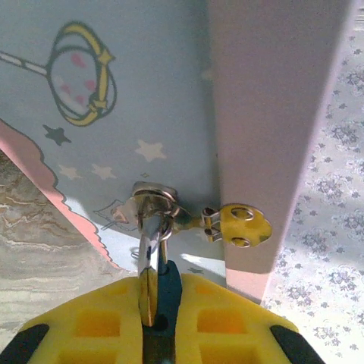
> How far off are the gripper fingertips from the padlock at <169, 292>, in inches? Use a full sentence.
The gap between the jaw tips and the padlock at <169, 292> is about 0.6 in.
